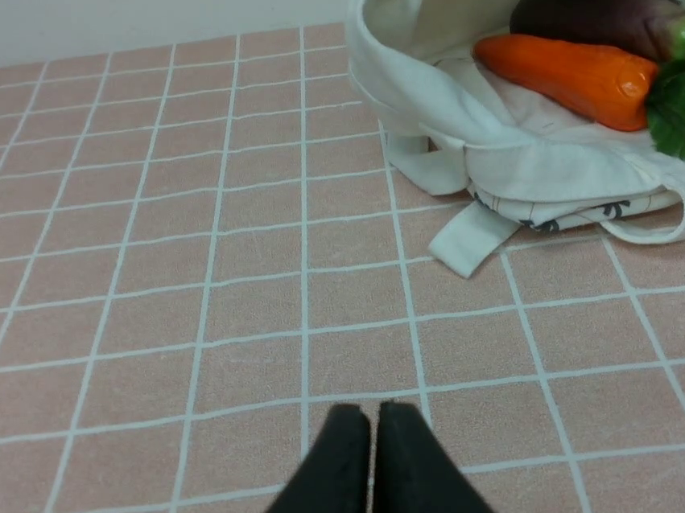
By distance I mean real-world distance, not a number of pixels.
A straight line from the spot at column 323, row 88 to the spot at column 509, row 10 would be 12.8 centimetres long.
A straight line from the spot at column 88, row 509 to the spot at column 651, row 379 would be 21.6 centimetres long.
A straight line from the spot at column 318, row 119 to the spot at column 513, row 458 would be 26.5 centimetres long.
Looking at the spot at column 323, row 88 and the spot at column 651, row 379, the camera sits closer to the spot at column 651, row 379.
